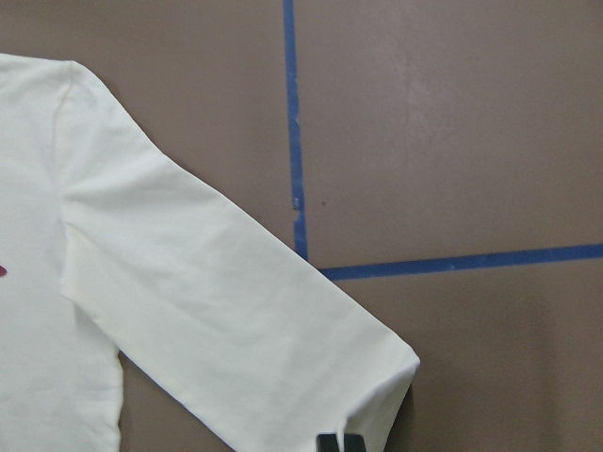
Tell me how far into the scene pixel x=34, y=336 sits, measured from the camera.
Around 14.5 inches.

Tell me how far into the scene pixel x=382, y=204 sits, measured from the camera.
Around 13.4 inches.

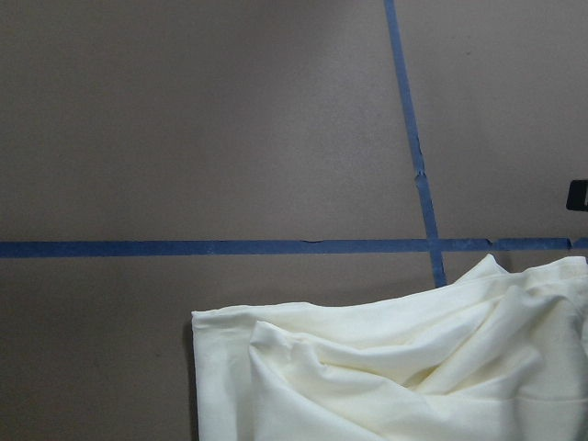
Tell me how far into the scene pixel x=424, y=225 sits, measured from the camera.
Around 13.0 inches.

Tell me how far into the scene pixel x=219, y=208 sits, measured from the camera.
Around 11.7 inches.

